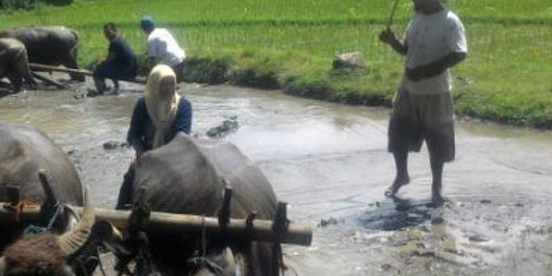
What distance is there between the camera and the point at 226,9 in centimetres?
2208

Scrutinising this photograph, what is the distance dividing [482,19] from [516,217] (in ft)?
32.6

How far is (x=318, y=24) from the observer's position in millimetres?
18168

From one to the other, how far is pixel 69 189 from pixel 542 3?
15.2 meters

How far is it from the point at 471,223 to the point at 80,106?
24.2ft

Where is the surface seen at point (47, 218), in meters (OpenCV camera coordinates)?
(-1.19, 0.42, 4.98)

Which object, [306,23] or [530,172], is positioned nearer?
[530,172]

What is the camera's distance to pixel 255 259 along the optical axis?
4805 mm

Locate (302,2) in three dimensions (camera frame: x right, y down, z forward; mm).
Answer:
(589, -3109, 22328)

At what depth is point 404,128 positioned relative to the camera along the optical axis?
8.18 m

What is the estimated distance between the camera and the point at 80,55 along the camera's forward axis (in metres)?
17.1

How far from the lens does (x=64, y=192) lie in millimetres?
5565

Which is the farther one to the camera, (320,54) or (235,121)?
(320,54)

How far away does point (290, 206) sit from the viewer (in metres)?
8.54

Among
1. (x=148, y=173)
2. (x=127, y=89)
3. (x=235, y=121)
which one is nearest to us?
(x=148, y=173)

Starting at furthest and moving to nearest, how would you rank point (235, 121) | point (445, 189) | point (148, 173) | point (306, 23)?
point (306, 23), point (235, 121), point (445, 189), point (148, 173)

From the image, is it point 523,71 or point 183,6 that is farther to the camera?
point 183,6

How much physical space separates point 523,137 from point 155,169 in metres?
6.13

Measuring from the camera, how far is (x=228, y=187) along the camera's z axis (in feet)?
15.0

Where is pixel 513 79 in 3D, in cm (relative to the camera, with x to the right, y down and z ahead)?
(293, -72, 1232)

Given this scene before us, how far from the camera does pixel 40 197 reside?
5438 mm

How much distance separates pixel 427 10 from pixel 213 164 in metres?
3.16

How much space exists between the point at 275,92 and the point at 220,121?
6.68 ft
